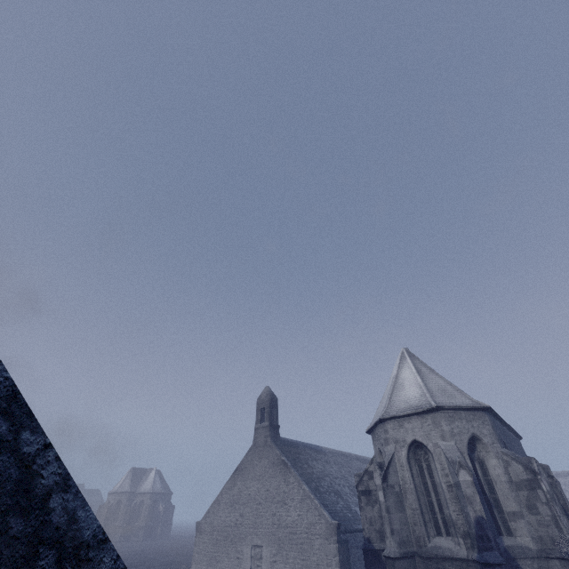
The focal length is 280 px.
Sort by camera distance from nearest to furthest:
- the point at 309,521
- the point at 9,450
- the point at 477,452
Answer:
the point at 9,450, the point at 477,452, the point at 309,521

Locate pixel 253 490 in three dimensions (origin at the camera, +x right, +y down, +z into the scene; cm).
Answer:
(-238, 1598, 2209)

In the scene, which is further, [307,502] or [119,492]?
[119,492]

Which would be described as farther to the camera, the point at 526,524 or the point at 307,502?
the point at 307,502

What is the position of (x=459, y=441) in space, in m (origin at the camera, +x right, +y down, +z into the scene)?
(7.95, 7.14, 12.95)

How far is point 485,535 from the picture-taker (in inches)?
402

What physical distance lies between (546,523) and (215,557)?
21590 mm

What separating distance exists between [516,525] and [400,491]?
433 cm

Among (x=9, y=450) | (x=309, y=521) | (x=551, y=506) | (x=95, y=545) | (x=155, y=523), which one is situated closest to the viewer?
(x=9, y=450)

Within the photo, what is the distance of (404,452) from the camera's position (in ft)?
45.2

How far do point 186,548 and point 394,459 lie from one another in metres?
44.8

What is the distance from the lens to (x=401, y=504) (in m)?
12.7

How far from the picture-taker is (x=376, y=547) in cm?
1391

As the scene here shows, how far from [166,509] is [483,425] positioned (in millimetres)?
71868

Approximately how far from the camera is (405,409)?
14664 mm

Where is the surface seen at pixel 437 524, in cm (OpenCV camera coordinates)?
(654, 1026, 1214)

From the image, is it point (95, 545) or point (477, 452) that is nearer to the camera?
point (95, 545)

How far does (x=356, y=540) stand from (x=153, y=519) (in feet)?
192

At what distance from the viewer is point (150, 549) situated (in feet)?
134

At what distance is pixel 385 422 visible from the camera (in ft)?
49.1

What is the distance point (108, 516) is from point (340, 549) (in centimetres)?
6161

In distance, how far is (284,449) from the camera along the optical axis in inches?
933

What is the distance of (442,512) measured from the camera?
12242mm
